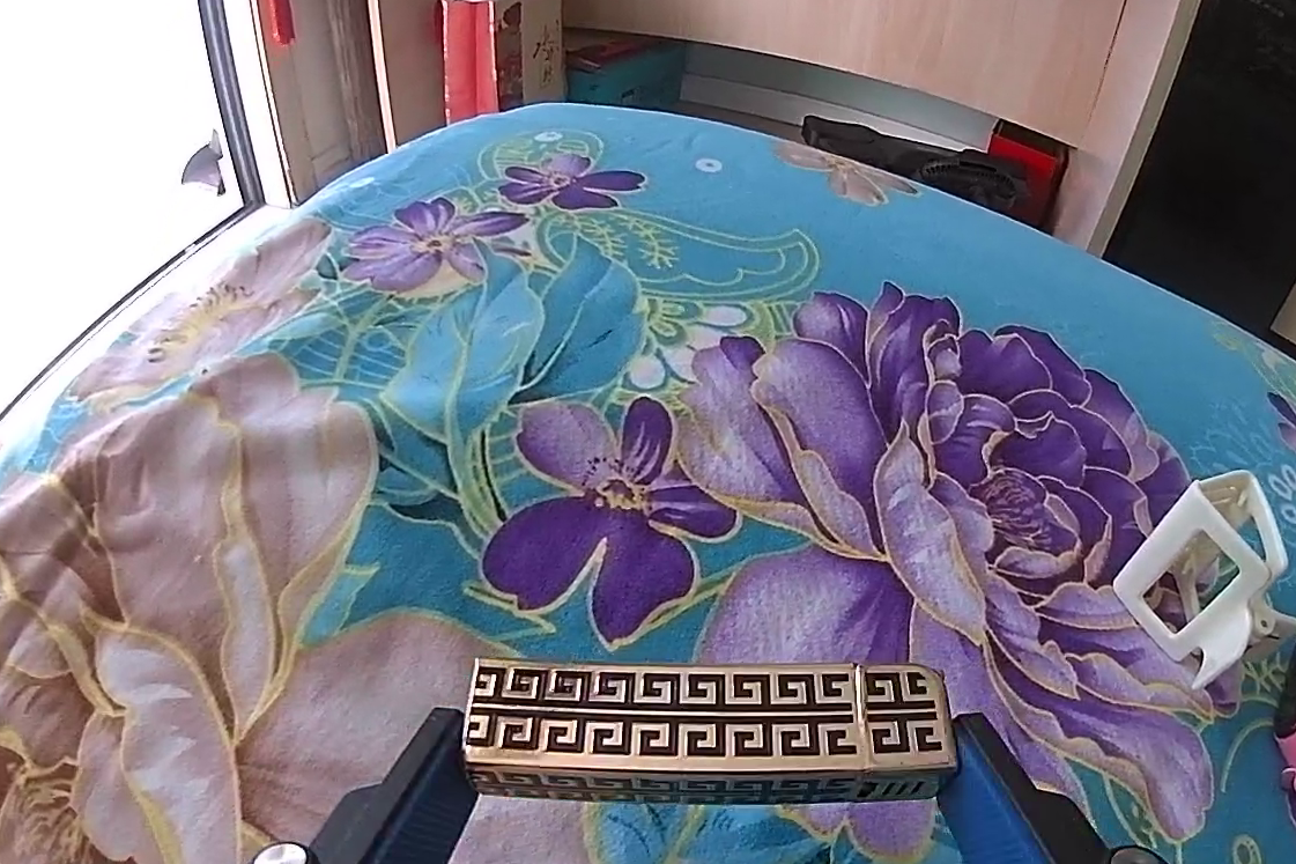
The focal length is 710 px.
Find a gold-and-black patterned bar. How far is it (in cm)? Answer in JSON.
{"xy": [730, 735], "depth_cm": 10.6}
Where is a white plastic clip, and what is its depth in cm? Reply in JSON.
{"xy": [1198, 531], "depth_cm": 15.2}
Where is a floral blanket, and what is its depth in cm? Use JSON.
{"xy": [562, 381], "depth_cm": 20.9}
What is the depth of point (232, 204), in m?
1.16
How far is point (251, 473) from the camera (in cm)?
16.9
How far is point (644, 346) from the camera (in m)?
0.22
